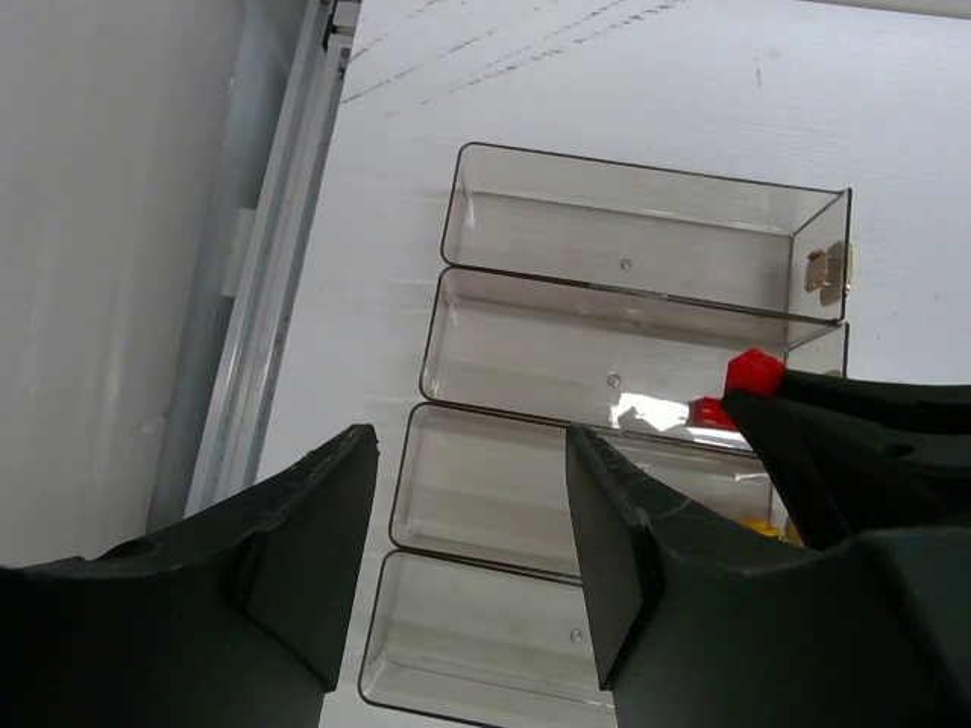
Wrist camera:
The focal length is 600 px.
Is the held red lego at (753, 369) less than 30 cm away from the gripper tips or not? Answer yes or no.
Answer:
Yes
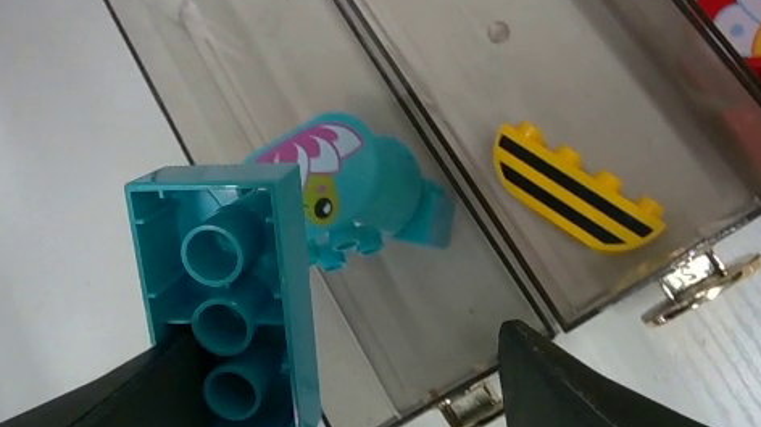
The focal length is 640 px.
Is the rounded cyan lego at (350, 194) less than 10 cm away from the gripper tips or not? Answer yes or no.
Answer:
Yes
